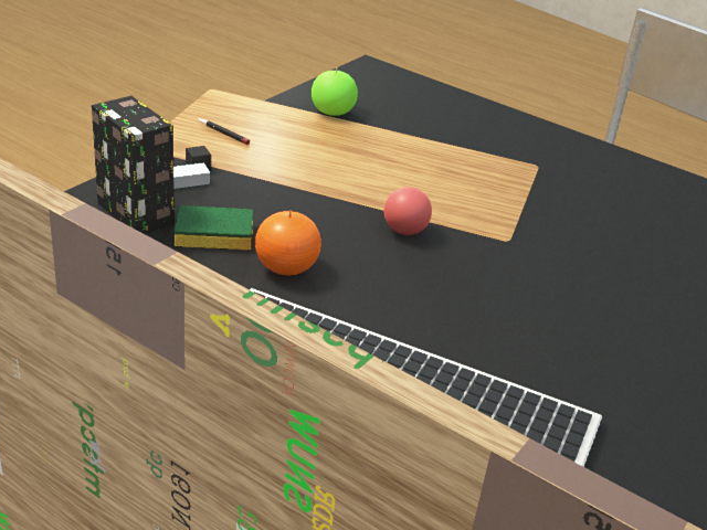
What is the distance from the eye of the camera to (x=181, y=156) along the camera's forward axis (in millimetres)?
1443

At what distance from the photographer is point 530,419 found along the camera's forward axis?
1011mm

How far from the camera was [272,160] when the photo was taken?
1458mm

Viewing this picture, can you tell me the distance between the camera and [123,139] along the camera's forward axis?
3.906 ft

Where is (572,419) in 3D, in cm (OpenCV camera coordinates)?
(23.3, 16.4, 102.1)

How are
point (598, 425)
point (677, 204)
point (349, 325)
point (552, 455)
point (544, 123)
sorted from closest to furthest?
point (552, 455) → point (598, 425) → point (349, 325) → point (677, 204) → point (544, 123)

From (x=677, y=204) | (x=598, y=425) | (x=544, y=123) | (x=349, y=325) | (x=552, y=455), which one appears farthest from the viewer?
(x=544, y=123)

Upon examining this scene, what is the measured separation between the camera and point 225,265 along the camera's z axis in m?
1.22

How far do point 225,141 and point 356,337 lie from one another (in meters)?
0.52

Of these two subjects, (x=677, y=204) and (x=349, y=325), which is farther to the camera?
(x=677, y=204)

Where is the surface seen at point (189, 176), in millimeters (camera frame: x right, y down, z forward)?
(-233, -126, 1362)

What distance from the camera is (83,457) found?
704 mm

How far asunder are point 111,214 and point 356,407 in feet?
2.85

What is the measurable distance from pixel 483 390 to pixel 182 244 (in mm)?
443

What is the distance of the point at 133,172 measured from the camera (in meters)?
1.20

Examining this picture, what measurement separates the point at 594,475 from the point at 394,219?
854 mm

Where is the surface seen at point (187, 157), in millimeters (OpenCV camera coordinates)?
(-244, -158, 1406)

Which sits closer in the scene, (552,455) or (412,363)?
(552,455)

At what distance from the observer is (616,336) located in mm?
1173

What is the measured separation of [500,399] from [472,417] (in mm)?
578

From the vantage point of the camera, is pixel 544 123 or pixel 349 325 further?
pixel 544 123

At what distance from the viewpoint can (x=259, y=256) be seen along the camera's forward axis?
119.6 centimetres

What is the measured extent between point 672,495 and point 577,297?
332 mm
